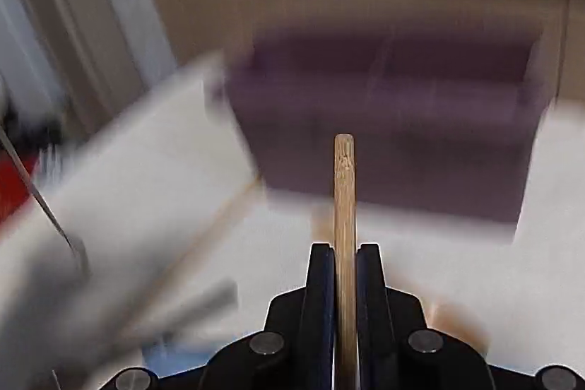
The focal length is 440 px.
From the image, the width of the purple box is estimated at 0.114 m.
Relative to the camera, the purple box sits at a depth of 0.221 m.
